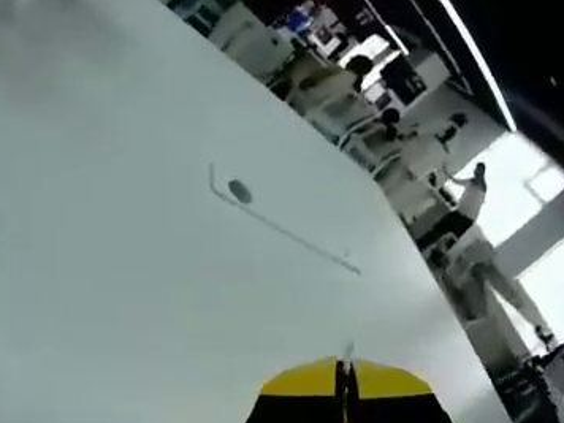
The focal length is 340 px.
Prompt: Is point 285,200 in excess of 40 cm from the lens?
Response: yes

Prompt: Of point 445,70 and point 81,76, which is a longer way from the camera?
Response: point 445,70

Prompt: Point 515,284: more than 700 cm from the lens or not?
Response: no

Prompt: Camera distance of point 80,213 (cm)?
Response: about 23 cm

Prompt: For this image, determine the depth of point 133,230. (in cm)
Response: about 27 cm

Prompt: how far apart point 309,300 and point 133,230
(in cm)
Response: about 22 cm

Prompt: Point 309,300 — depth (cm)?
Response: about 39 cm

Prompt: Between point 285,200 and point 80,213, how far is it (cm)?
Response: about 35 cm

